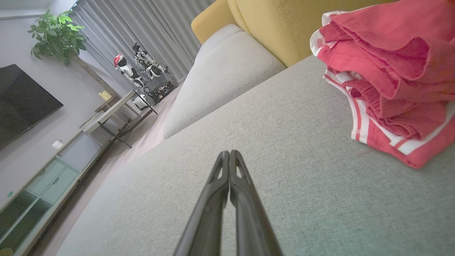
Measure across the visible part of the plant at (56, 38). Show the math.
Physical size ≈ 76.2 cm
Edges: (36, 57), (73, 23)
Size in pixels = √((73 − 36)² + (57 − 23)²) = 50 px
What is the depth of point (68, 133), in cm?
236.8
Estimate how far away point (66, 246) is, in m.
0.427
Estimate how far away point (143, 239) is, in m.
0.272
